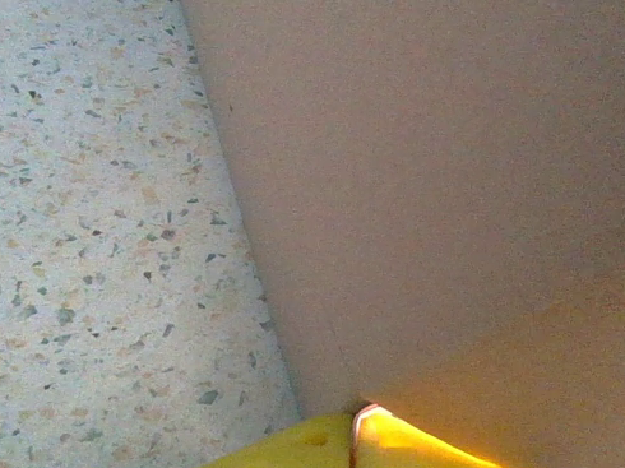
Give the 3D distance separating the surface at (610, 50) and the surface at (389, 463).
58 millimetres
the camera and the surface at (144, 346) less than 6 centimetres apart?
no
